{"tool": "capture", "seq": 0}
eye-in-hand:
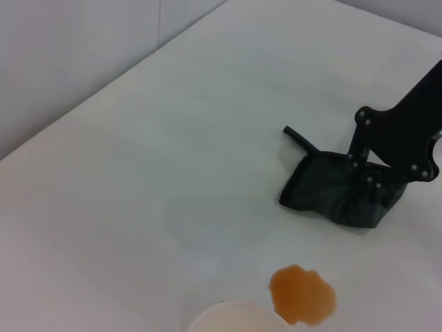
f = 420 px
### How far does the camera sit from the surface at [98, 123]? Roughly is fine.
19 inches

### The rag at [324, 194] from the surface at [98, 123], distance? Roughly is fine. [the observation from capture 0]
10 inches

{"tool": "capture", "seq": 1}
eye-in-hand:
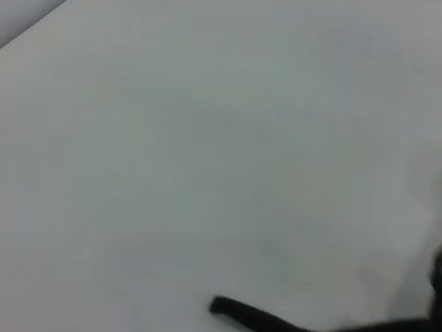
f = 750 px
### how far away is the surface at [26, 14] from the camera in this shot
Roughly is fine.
22 inches

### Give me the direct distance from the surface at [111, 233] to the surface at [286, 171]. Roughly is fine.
5 inches

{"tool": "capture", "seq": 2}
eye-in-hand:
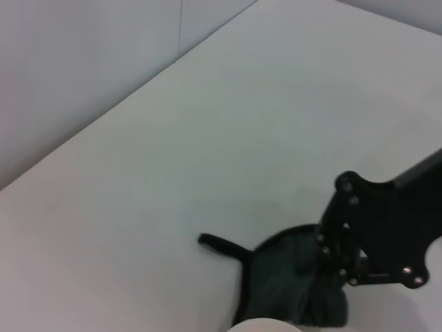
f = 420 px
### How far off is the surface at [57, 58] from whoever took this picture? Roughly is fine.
16 inches

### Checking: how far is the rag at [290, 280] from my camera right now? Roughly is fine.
13 inches

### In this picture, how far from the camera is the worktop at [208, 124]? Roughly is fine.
20 inches

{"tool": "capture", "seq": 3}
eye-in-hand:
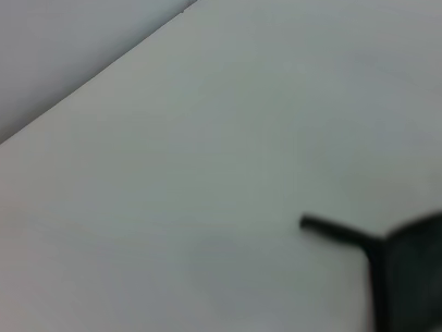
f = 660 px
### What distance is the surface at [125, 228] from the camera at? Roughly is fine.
16 inches

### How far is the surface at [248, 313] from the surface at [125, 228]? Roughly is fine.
4 inches

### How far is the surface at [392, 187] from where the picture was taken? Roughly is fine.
18 inches

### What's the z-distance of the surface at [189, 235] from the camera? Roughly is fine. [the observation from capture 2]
15 inches

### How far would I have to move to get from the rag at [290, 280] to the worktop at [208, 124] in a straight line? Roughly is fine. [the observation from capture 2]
9 inches

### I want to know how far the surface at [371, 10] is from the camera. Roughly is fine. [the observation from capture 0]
32 inches

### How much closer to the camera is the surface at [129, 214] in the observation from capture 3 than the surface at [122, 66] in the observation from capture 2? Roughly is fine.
3 inches

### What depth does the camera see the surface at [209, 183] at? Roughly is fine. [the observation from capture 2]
17 inches

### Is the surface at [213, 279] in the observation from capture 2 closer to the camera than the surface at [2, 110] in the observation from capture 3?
yes

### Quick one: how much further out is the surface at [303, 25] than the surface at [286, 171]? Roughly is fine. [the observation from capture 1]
5 inches

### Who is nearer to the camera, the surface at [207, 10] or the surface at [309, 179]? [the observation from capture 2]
the surface at [309, 179]

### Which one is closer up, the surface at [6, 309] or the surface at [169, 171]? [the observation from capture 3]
the surface at [6, 309]

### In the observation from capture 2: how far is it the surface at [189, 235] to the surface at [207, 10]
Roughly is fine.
15 inches

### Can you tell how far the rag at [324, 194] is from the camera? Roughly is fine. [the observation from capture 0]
17 inches

